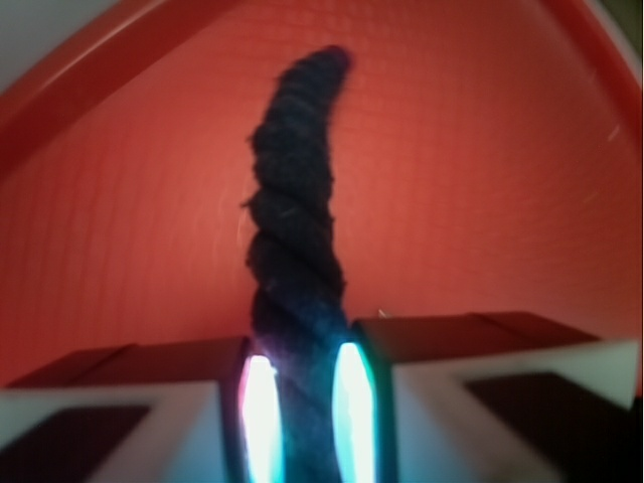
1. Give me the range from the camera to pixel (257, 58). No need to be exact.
13 cm.
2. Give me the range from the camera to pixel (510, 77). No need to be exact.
14 cm.
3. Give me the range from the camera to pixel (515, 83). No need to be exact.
14 cm.
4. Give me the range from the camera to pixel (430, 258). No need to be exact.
14 cm.
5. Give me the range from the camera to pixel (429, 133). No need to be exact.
14 cm.
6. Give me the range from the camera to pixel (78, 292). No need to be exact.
12 cm.
